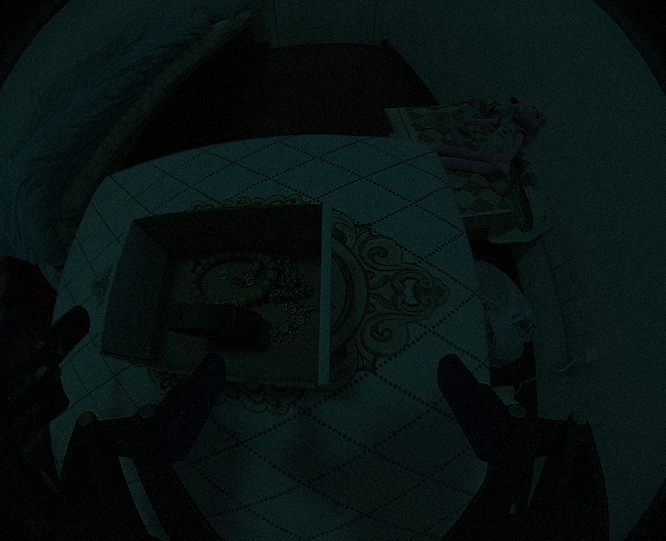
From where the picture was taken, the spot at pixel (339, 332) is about 0.213 metres away.
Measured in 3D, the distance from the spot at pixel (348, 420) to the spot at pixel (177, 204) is 0.302 metres.
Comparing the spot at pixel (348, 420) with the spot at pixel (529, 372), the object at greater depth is the spot at pixel (529, 372).
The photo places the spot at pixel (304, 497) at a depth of 0.160 metres.
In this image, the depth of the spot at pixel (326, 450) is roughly 0.177 metres.
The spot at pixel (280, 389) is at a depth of 0.196 metres.
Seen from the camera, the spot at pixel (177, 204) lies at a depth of 0.265 metres.
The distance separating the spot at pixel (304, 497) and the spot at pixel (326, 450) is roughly 0.051 metres.
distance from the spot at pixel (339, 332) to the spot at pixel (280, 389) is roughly 0.069 metres
